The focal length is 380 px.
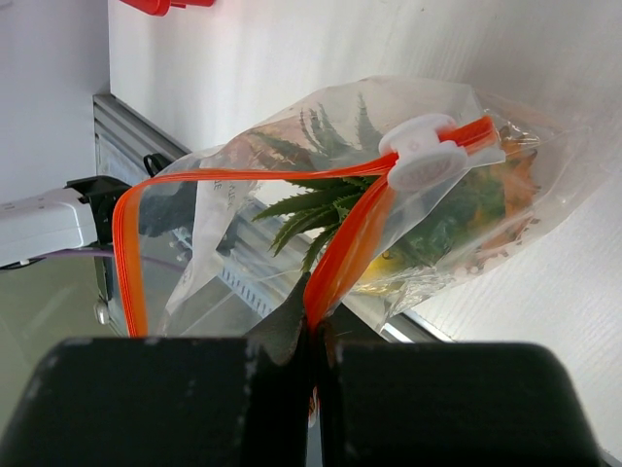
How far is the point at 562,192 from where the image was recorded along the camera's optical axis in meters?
0.253

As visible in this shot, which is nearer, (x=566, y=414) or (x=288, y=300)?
(x=566, y=414)

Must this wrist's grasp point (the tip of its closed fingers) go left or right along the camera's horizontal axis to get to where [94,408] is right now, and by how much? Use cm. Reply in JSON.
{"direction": "left", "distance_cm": 1.7}

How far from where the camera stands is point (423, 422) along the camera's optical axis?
0.101 feet

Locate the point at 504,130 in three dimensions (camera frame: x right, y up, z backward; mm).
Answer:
(131, 73, -261)

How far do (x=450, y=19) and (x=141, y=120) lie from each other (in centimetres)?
49.3

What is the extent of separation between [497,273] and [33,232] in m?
0.452

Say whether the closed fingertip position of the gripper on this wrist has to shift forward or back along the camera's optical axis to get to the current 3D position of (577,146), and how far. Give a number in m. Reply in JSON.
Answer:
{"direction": "forward", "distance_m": 0.088}

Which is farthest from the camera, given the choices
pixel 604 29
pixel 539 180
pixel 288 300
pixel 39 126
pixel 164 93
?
pixel 39 126

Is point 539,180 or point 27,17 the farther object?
point 27,17

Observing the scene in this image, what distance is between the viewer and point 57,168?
0.713 m

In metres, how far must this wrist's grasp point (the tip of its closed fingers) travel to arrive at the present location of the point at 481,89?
0.203

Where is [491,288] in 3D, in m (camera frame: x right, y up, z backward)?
(0.141, -0.042, -0.302)

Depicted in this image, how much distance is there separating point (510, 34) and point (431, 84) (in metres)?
0.058

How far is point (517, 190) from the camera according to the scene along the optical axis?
260 millimetres

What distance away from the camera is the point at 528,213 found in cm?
26.7

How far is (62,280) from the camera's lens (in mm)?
1014

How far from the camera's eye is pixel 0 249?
0.383 metres

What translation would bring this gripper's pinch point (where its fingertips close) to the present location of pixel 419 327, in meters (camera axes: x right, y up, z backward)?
(0.100, -0.069, -0.209)

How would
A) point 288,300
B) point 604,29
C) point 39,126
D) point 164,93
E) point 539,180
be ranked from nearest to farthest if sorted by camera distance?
point 288,300 < point 604,29 < point 539,180 < point 164,93 < point 39,126

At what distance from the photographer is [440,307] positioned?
337 mm

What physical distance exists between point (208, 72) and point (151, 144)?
17.5 cm

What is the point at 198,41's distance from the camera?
0.452m

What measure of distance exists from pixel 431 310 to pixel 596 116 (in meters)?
0.193

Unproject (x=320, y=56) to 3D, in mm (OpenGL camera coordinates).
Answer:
(5, 165, -348)

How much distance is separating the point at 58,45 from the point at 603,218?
0.760 m

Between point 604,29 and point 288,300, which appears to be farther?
point 604,29
